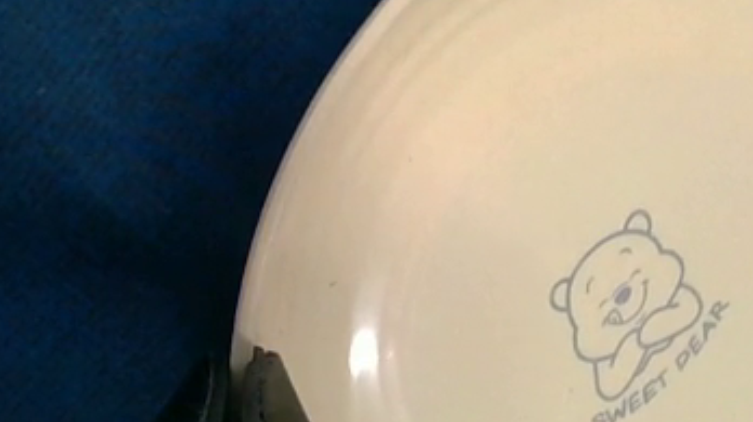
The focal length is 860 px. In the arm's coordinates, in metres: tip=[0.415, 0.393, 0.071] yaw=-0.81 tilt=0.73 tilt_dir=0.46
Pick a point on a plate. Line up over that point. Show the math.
Plate: pixel (606, 260)
Spot straight below the gripper: (213, 326)
Gap right in the picture ≈ 0.087 m
Gap up in the picture ≈ 0.009 m
Picture right, in the arm's axes = (cos(yaw), sin(yaw)) = (cos(-0.81), sin(-0.81)) = (0.689, -0.724)
Picture up, in the arm's axes = (-sin(yaw), cos(yaw)) = (0.724, 0.689)
Move = gap right · picture right + gap up · picture up = 0.087 · (0.689, -0.724) + 0.009 · (0.724, 0.689) = (0.066, -0.057) m
Goal = tip + move = (0.415, 0.393) + (0.066, -0.057) = (0.481, 0.336) m
Length of the move = √(0.066² + (-0.057)²) = 0.087 m
Lined up before moving (within 0.02 m)? 0.087 ≥ 0.02, so no
